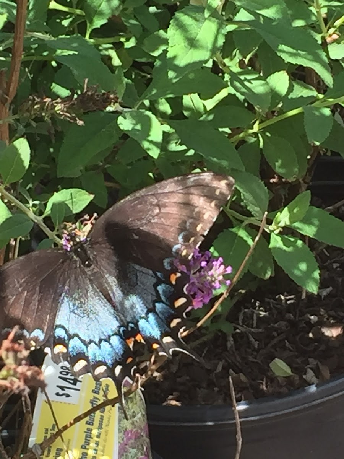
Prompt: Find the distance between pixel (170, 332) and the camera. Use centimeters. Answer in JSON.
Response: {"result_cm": 41}

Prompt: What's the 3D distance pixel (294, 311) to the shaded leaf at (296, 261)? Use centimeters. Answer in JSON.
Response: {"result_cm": 15}

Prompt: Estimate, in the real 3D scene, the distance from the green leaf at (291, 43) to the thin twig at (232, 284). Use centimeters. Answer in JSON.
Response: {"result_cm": 10}

